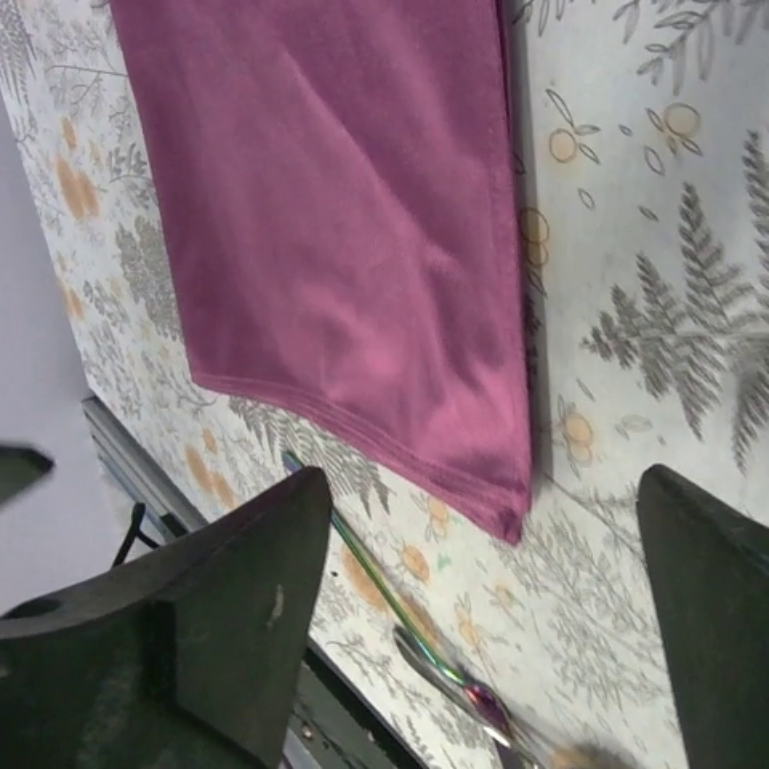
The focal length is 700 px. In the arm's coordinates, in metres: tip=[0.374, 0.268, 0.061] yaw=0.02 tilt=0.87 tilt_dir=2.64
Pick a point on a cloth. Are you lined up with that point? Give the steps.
Cloth: at (322, 108)
Where the gripper would land, going straight down: (638, 390)
Error right in the picture ≈ -0.132 m
Error up in the picture ≈ 0.062 m
Picture right, in the arm's axes = (cos(yaw), sin(yaw)) = (cos(0.02), sin(0.02)) = (1.000, 0.020)
Picture up, in the arm's axes = (-sin(yaw), cos(yaw)) = (-0.020, 1.000)
Move = error right × picture right + error up × picture up = -0.132 × (1.000, 0.020) + 0.062 × (-0.020, 1.000) = (-0.133, 0.059) m
New position = tip + move = (0.374, 0.268) + (-0.133, 0.059) = (0.241, 0.327) m
Distance to move = √((-0.133)² + 0.059²) = 0.145 m
Lined up (within 0.02 m)? 0.145 ≥ 0.02, so no
